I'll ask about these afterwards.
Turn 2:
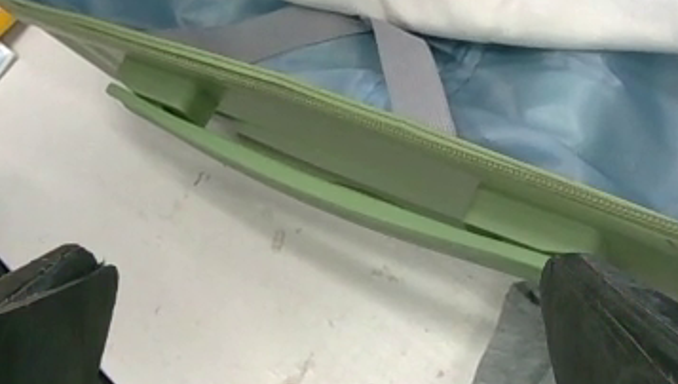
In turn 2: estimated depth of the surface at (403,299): 381 mm
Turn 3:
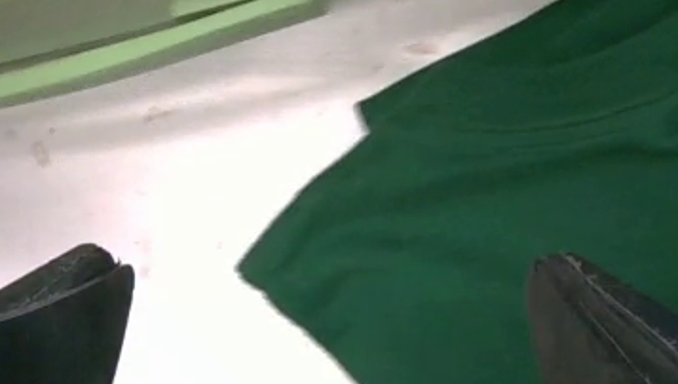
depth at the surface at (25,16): 245 mm
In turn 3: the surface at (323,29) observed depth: 328 mm
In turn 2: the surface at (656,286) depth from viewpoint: 294 mm
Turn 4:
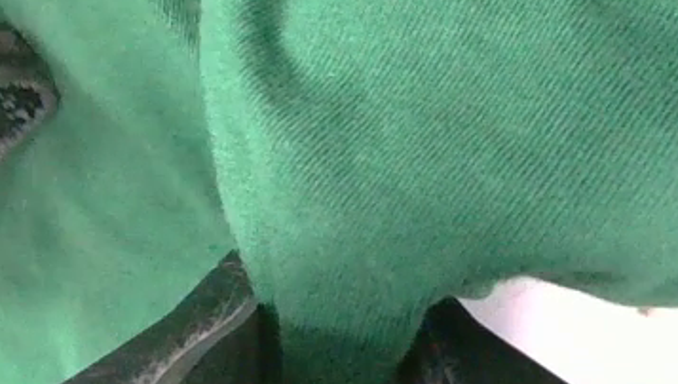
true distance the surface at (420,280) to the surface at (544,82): 30 mm
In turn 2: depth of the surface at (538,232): 273 mm
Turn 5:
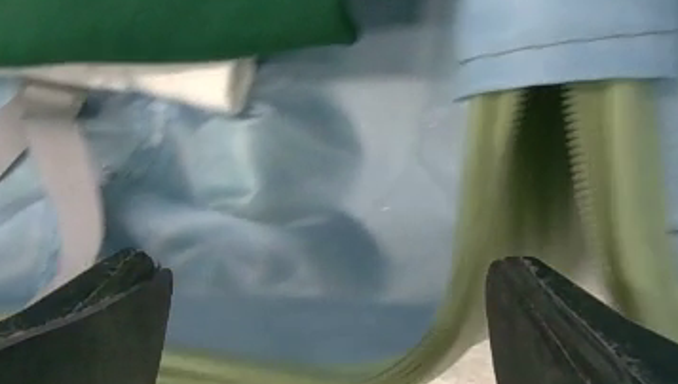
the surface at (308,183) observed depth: 316 mm
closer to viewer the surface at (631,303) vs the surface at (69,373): the surface at (69,373)
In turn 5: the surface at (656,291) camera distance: 167 mm
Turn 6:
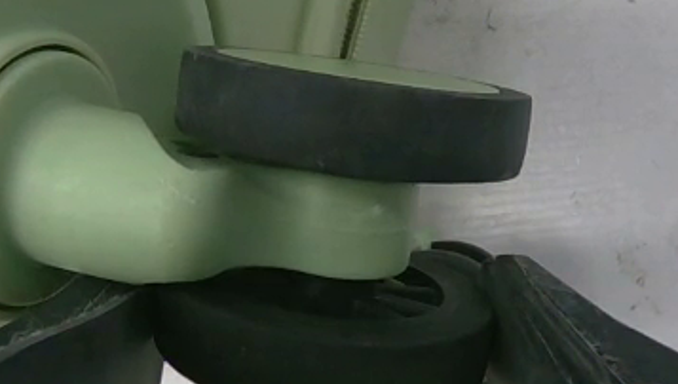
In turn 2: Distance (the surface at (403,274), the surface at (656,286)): 123 mm
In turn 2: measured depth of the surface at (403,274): 384 mm
